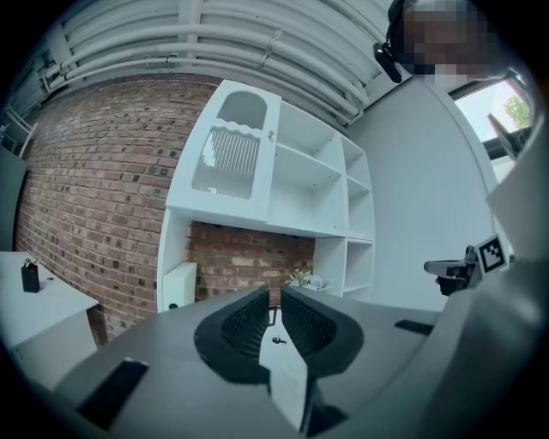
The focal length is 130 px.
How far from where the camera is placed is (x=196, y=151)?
342 millimetres

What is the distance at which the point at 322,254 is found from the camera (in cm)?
69.2

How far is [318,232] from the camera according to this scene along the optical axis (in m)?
0.52

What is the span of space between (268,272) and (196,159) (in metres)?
0.65

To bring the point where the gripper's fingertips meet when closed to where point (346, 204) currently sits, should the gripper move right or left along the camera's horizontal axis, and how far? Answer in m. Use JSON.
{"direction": "right", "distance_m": 0.353}

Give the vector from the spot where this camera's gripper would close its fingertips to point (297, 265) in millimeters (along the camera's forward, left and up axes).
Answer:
(689, -139, -234)

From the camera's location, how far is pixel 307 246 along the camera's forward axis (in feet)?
2.77

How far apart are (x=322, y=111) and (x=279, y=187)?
1.30 metres

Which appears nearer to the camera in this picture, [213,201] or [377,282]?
[213,201]

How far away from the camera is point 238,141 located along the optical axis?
40.5 cm

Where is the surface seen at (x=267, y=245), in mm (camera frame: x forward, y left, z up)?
(739, 41, -145)

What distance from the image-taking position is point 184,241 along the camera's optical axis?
48.2cm

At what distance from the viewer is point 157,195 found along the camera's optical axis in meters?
0.54

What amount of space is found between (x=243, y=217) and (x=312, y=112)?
4.765 feet

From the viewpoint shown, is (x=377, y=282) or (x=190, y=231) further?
(x=377, y=282)

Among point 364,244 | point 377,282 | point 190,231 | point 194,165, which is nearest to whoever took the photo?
point 194,165

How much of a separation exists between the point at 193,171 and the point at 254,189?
194 mm

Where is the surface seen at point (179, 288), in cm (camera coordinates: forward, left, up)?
(27.7, 25.3, -18.2)

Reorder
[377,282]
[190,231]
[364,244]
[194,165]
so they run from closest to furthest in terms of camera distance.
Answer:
[194,165] < [190,231] < [364,244] < [377,282]

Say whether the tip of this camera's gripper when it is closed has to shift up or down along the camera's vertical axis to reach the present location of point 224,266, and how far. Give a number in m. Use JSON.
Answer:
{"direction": "down", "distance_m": 0.186}

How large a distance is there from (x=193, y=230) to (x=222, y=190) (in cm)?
37.3

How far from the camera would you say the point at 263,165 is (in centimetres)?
42.1

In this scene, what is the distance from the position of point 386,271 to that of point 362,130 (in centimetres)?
143.9

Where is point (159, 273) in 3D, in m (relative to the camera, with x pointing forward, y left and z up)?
(0.272, 0.317, -0.147)

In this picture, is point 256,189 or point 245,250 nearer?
point 256,189

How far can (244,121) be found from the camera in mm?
424

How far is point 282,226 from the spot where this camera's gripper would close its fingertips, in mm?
348
